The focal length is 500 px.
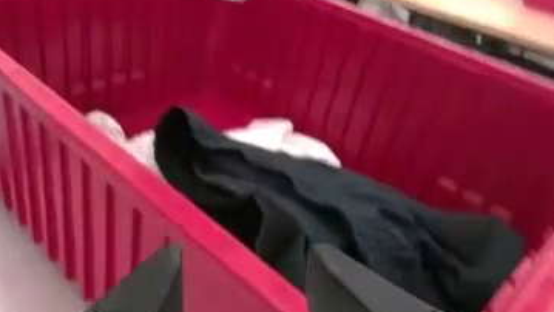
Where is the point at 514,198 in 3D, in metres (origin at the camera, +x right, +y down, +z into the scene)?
(0.259, 0.048, 0.598)

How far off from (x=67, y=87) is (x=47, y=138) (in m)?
0.270

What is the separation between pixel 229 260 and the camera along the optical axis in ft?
0.811

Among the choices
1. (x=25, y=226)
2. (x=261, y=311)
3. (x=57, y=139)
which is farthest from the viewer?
(x=25, y=226)

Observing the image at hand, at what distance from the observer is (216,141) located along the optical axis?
50.0 cm

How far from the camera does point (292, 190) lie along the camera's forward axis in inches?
17.51

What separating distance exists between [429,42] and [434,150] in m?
0.128

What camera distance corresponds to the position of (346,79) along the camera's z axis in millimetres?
695

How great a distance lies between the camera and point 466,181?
2.062 feet

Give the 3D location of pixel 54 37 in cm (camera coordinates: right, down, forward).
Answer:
(-26.9, -14.4, 58.0)

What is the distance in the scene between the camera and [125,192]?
0.292 metres

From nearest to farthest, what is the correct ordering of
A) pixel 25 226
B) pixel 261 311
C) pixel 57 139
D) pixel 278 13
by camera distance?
pixel 261 311, pixel 57 139, pixel 25 226, pixel 278 13

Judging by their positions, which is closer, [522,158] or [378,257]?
[378,257]

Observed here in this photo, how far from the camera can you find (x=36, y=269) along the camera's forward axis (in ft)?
1.579

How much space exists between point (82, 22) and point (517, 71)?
1.642ft

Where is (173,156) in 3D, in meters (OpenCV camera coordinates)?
(-0.102, 0.001, 0.483)

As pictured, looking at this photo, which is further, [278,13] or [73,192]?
[278,13]

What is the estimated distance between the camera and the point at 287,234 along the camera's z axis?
1.317 ft

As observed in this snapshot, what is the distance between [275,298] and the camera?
0.766 feet

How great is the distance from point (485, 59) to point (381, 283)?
1.841ft

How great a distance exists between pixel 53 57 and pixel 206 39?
0.913 ft

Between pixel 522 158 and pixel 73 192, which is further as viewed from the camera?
pixel 522 158

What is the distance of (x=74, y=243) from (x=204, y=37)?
1.530 feet
